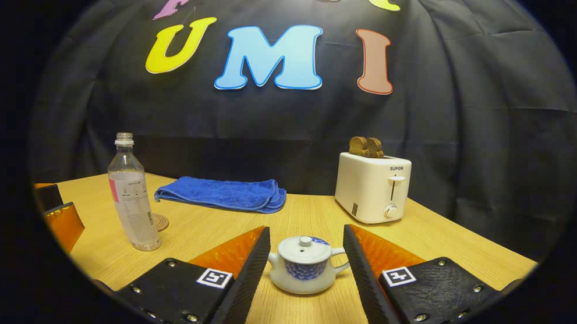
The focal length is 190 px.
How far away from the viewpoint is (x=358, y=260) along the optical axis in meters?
0.098

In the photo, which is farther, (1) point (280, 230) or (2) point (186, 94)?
(2) point (186, 94)

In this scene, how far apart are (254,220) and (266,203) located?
0.063 metres

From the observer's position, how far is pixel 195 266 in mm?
75

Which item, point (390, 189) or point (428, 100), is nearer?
point (390, 189)

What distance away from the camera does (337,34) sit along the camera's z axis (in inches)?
20.16

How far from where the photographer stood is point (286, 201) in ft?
1.728

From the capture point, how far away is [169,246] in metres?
0.238

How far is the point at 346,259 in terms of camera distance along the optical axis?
25.6 centimetres

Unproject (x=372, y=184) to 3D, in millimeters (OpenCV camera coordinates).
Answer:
(170, 55, 350)

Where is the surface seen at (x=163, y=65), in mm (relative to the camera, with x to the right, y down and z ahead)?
(-505, -405, 503)

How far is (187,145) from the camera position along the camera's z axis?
1.868 feet

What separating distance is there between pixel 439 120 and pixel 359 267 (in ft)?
2.238

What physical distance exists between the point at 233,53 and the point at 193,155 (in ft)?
1.384

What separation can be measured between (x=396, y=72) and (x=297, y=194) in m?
0.622

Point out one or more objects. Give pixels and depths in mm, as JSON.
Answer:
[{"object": "teapot", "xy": [304, 273], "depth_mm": 166}]

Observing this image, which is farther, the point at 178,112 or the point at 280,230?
the point at 178,112

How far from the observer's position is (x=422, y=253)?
225 mm
